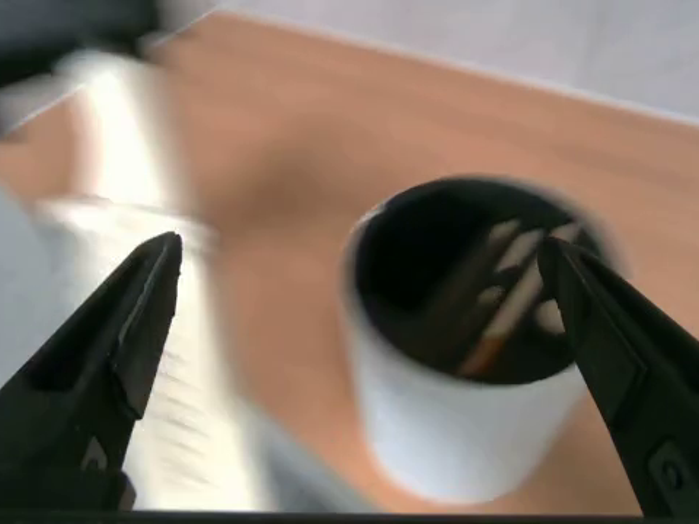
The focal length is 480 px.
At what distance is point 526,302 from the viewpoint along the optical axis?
25.4 cm

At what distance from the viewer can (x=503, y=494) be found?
370mm

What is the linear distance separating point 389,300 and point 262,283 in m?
0.304

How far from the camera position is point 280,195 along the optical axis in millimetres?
662

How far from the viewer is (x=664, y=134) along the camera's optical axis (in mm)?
615

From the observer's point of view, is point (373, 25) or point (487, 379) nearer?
point (487, 379)

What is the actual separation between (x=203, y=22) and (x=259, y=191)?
22.77 inches

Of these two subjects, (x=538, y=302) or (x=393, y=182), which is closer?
(x=538, y=302)

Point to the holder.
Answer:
(462,422)

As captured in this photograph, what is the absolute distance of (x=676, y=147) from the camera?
1.980ft

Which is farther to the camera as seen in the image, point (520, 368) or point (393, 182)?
point (393, 182)

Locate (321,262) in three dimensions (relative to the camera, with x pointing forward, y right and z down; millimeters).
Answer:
(565, -34, 1)

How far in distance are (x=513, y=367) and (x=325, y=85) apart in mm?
701

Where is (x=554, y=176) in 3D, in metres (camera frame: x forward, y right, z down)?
(0.623, 0.264, -0.110)

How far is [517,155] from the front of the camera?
26.02 inches

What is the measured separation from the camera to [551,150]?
65.3 cm

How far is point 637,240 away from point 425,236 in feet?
1.158

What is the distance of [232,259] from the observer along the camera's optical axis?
1.925 feet
